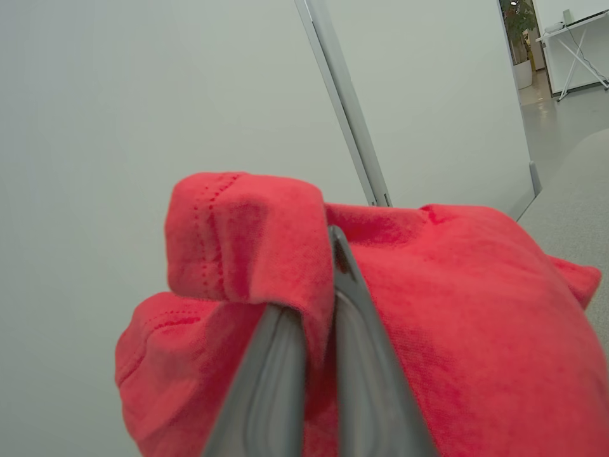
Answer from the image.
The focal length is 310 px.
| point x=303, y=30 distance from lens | 62.8 cm |
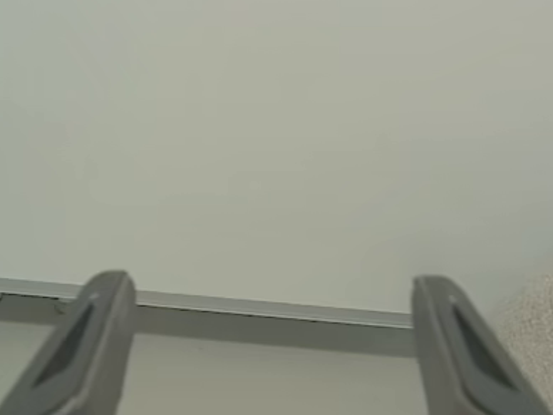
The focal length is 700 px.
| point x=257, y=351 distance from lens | 80.1 cm |
